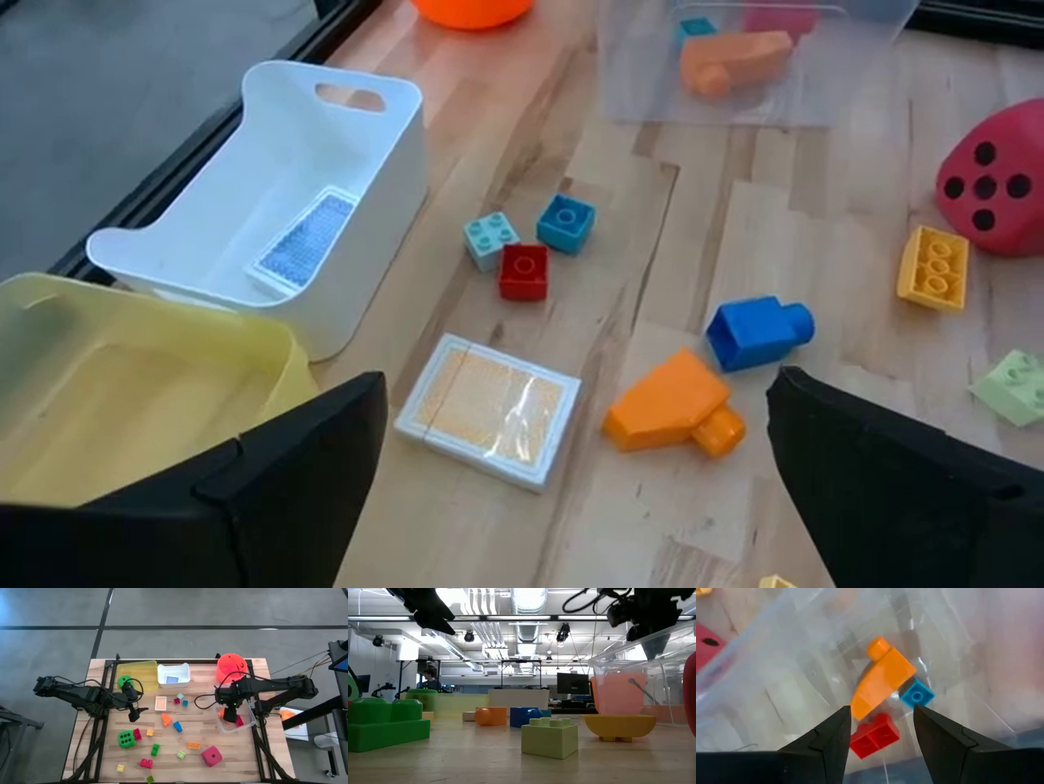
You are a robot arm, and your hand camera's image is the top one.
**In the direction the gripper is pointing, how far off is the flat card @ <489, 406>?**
Roughly 16.8 centimetres

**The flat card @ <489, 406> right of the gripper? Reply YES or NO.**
NO

